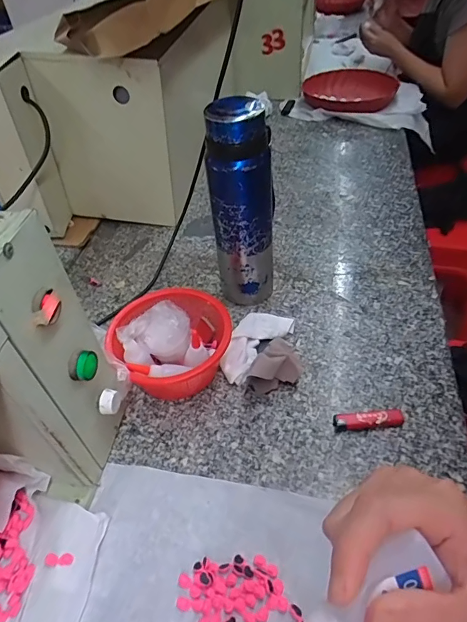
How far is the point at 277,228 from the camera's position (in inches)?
30.12

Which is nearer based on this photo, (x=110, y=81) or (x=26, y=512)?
(x=26, y=512)

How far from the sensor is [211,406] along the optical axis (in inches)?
20.53

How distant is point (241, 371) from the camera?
535 millimetres

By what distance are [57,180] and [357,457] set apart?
2.203 feet

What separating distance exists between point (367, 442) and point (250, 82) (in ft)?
3.44

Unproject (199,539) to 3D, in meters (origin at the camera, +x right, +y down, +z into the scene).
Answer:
(-0.033, 0.224, 0.418)

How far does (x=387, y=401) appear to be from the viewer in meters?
0.51

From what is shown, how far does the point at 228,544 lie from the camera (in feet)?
1.35

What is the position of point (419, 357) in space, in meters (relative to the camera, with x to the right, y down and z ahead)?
(0.238, 0.060, 0.546)

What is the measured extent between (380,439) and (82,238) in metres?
0.61

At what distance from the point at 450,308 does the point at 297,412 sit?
1249 mm

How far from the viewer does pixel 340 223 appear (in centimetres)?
76.1

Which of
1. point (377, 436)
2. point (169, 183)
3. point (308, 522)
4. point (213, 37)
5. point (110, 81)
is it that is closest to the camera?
point (308, 522)

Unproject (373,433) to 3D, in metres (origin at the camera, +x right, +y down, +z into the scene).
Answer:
(0.157, 0.137, 0.479)

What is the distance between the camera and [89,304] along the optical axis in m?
0.67

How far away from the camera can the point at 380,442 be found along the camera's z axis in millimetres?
471

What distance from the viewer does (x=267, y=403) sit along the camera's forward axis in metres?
0.52

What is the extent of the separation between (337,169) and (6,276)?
2.490 feet

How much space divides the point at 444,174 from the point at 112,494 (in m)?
1.28

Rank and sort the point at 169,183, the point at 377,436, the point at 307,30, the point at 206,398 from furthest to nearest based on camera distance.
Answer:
the point at 307,30, the point at 169,183, the point at 206,398, the point at 377,436

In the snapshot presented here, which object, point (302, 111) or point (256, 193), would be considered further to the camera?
point (302, 111)

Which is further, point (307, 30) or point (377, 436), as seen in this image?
point (307, 30)
